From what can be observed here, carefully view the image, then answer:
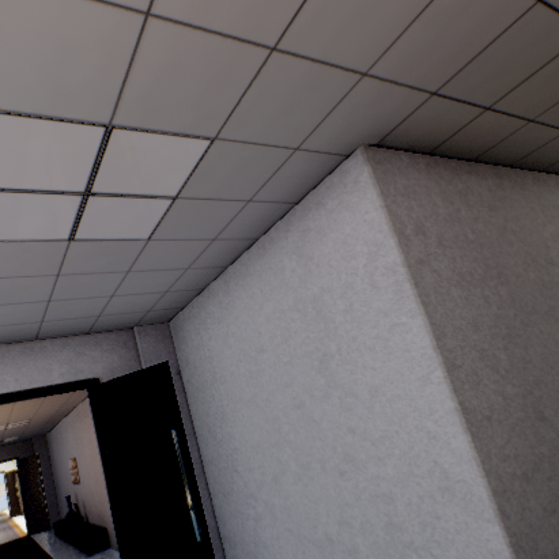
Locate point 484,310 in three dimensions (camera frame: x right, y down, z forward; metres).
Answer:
(1.18, 0.20, 2.66)

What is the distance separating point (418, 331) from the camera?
7.74ft

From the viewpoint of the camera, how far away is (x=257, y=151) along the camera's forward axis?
2335 mm

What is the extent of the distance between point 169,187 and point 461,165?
2014 mm

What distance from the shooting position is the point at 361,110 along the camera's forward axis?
231 cm

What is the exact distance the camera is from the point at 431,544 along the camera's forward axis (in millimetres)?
2315

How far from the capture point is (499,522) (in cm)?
204

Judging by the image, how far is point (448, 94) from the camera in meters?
2.43

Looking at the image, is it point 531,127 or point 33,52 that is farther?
point 531,127

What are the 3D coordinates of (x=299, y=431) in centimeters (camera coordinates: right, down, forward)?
(15, 113, 314)

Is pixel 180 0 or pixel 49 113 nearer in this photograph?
pixel 180 0

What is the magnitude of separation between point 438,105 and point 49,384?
3.89m

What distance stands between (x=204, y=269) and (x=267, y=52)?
7.03ft

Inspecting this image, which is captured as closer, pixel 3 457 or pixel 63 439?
pixel 63 439

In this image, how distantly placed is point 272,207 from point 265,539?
279 cm

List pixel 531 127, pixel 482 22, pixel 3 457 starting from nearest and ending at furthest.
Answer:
pixel 482 22 < pixel 531 127 < pixel 3 457

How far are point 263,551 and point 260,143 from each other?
335 centimetres

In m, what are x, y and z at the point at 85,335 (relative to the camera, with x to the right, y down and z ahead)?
(-2.05, 0.59, 4.35)

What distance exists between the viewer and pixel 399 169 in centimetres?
274

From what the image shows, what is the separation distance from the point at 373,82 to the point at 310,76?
339 millimetres

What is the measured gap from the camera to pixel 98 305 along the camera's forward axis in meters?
3.68

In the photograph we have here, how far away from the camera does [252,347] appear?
3.57 meters

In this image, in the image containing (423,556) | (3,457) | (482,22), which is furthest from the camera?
(3,457)
